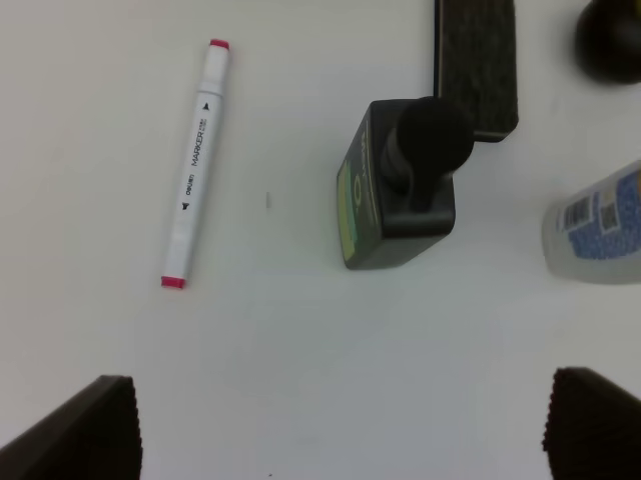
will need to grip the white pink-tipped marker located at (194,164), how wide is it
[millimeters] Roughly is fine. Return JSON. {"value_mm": 15}
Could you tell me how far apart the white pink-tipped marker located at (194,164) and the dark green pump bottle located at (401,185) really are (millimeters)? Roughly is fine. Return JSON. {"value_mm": 146}
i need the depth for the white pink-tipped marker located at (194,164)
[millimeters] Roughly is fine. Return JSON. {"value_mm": 351}
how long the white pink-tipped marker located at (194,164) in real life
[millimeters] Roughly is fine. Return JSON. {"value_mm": 150}
